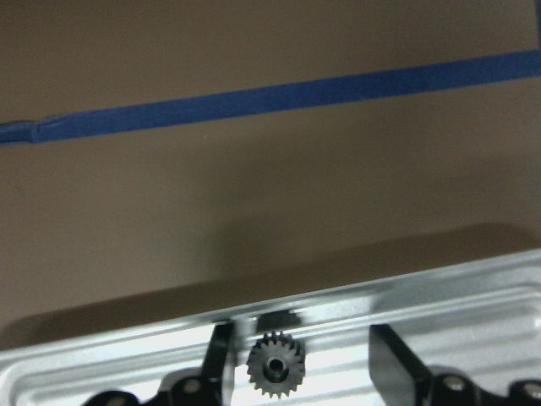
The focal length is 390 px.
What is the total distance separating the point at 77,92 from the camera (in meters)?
0.157

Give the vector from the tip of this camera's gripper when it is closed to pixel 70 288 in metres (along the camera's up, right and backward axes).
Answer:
(0.023, -0.095, -0.001)

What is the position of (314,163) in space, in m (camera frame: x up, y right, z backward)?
(0.015, 0.016, -0.151)

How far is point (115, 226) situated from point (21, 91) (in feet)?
0.220

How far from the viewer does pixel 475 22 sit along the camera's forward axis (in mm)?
145

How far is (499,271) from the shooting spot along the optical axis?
0.146 meters

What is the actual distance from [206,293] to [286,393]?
48 millimetres

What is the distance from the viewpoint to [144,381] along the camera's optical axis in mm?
158

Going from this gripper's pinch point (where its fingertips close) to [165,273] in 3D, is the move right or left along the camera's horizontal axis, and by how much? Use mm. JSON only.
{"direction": "left", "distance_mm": 55}

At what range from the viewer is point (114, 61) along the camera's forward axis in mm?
156

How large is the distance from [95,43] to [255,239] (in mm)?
100

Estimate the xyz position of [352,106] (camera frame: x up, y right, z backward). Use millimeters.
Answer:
(37, 31, -149)

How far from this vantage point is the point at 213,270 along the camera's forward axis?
156 mm

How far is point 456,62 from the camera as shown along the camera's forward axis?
14.6cm

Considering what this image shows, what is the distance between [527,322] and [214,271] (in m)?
0.120

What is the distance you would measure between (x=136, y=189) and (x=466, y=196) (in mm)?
127

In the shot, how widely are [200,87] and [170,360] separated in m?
0.109

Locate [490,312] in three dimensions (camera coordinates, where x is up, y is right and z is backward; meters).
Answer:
(-0.041, 0.082, -0.147)

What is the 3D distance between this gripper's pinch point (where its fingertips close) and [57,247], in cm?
10.7

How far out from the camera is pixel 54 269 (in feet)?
0.529

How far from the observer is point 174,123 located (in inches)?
6.09
